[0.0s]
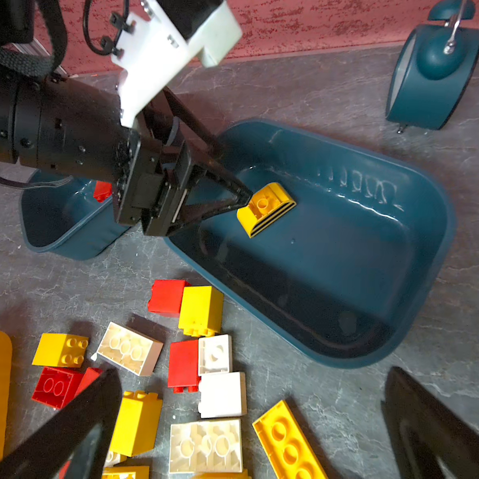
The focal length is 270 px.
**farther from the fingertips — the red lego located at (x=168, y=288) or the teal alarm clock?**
The teal alarm clock

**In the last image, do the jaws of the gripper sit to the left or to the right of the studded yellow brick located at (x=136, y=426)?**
Right

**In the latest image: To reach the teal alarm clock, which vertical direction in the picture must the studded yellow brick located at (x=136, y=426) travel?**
Up

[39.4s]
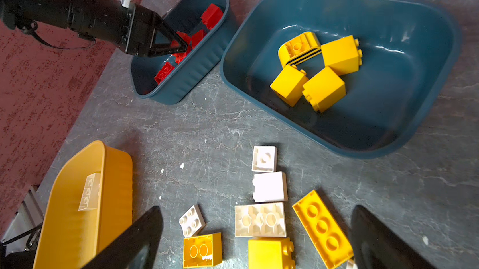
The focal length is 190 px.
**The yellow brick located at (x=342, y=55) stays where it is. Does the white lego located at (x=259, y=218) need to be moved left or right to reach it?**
Right

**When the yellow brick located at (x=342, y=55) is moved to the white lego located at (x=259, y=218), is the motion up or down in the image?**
Down

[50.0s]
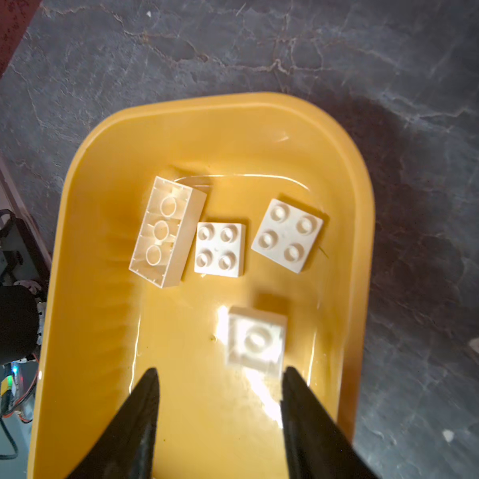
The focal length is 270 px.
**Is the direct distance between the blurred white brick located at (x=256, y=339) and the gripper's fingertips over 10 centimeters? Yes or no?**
No

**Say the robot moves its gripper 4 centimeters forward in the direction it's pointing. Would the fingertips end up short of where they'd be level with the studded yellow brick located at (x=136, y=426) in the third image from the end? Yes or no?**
Yes

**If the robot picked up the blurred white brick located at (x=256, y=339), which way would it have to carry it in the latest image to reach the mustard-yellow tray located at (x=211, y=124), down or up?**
Up

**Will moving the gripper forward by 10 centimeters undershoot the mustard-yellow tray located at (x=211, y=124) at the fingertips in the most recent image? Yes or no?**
No

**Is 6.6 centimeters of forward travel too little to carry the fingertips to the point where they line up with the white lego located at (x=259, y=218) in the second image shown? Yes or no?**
Yes

